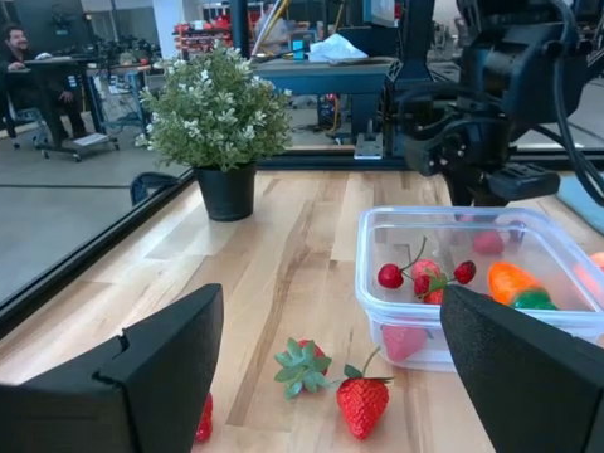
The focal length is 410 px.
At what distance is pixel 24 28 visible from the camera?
3318 mm

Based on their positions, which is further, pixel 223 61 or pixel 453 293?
pixel 223 61

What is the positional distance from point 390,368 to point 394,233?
153 mm

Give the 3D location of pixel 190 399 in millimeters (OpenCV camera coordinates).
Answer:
(-23, 35, 82)

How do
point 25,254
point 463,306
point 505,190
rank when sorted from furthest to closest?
point 25,254 > point 505,190 > point 463,306

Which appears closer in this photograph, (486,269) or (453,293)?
(453,293)

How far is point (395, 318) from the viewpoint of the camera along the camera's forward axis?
10.27 inches

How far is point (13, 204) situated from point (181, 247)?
9.011ft

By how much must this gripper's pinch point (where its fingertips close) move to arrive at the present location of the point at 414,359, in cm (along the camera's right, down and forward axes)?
(7.3, 7.6, 18.4)

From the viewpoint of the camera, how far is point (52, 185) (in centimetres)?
288.1

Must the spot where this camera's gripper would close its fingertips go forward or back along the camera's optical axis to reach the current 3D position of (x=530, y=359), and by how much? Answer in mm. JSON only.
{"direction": "back", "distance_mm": 37}

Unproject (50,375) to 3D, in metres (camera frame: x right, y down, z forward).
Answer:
(-0.037, 0.022, 0.059)

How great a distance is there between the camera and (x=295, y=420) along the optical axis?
26.8 cm

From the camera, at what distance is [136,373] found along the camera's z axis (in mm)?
60

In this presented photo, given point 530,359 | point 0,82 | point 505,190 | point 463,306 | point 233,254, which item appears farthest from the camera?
point 0,82

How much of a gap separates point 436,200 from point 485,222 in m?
0.18

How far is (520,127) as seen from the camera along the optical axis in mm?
344

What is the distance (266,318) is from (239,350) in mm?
43

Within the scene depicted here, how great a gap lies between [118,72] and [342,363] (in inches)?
147.83

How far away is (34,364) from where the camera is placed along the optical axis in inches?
12.77

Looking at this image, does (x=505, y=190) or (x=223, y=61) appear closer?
(x=505, y=190)

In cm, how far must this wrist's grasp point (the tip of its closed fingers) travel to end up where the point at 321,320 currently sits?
25.7

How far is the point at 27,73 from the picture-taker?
10.748 feet

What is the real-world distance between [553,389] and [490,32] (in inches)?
14.14

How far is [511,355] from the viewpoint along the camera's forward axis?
0.08 metres

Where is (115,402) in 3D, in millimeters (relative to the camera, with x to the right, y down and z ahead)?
(-25, 24, 54)

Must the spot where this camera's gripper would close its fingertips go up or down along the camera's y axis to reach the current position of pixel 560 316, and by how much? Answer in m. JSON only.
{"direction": "down", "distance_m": 0.035}
